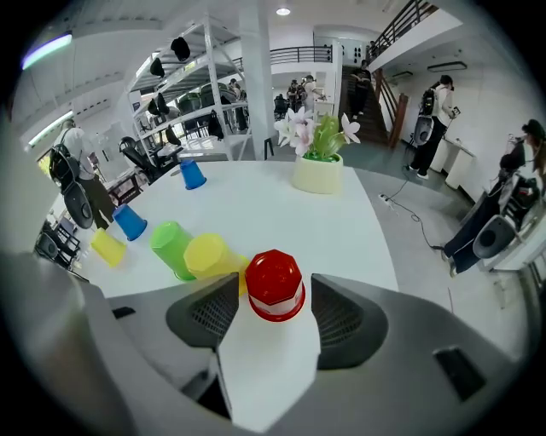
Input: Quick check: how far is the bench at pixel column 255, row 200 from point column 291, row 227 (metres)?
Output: 0.114 metres
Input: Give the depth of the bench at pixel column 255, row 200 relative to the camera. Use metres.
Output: 0.298 metres
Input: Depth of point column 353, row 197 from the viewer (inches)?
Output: 11.2 inches
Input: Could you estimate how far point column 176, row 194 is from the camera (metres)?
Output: 0.351 metres
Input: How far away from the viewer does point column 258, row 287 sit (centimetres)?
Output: 9.3 centimetres
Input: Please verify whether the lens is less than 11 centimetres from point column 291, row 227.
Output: no
